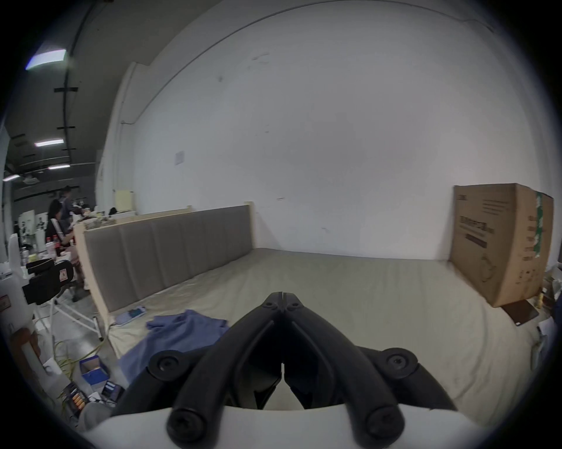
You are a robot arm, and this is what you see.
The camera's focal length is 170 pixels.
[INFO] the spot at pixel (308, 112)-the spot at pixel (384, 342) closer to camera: the spot at pixel (384, 342)
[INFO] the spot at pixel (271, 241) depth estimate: 53.0 inches
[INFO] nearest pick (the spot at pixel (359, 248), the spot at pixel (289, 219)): the spot at pixel (359, 248)
